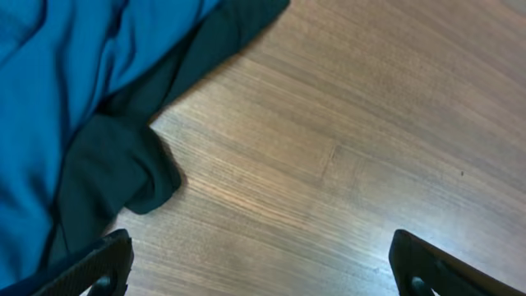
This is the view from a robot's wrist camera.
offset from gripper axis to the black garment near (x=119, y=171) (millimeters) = left: 103, down: 27
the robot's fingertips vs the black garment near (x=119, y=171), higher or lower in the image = lower
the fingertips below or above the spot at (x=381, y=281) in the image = above
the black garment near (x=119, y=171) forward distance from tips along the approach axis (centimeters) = 9.4
